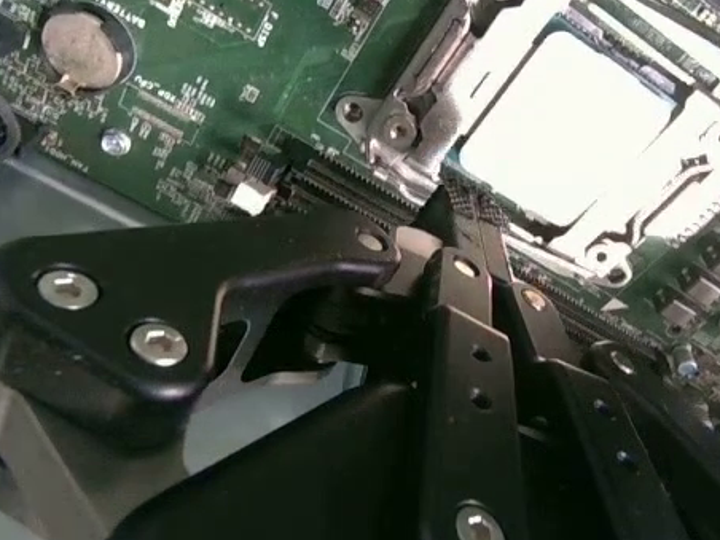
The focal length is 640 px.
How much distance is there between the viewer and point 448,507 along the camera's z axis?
6.4 cm

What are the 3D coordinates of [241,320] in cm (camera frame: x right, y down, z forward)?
(-1.7, 0.7, 9.3)

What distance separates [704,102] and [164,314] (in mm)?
138

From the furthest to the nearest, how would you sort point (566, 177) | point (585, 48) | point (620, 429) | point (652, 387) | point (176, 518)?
point (566, 177) → point (585, 48) → point (652, 387) → point (620, 429) → point (176, 518)

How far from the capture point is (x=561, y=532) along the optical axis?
0.244ft

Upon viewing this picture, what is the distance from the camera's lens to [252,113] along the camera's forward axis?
17.4 centimetres

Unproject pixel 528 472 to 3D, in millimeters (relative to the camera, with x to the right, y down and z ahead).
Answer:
(22, 27, 83)

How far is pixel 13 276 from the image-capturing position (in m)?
0.072

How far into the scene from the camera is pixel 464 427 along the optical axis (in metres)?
0.076

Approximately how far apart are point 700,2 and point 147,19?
0.443 ft

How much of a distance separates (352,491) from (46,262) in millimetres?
44

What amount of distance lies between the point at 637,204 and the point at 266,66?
0.349 ft

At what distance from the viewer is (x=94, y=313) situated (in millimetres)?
73

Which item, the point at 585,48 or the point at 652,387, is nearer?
the point at 652,387

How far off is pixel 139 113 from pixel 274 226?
9.7 centimetres

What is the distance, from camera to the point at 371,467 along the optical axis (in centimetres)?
7.4

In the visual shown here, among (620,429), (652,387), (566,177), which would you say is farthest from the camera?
(566,177)

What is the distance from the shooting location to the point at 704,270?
7.10 inches

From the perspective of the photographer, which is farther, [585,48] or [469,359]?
[585,48]

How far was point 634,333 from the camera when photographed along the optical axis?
7.95 inches

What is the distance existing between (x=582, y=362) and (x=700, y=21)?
9.1 centimetres

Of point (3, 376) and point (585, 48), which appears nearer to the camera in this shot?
point (3, 376)

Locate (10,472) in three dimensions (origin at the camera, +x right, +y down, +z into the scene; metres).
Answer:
(-0.042, 0.024, 0.080)
